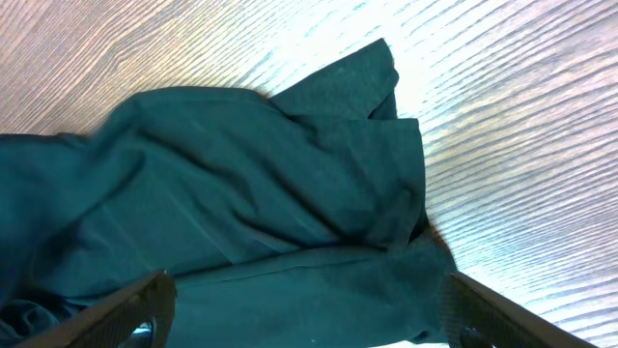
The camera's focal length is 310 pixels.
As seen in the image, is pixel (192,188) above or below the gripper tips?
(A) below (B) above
B
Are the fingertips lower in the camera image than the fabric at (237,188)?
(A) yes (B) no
A
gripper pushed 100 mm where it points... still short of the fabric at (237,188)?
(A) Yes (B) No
A
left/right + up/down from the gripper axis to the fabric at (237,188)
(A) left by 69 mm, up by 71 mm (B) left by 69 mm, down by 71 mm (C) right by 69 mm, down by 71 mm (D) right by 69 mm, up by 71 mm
B
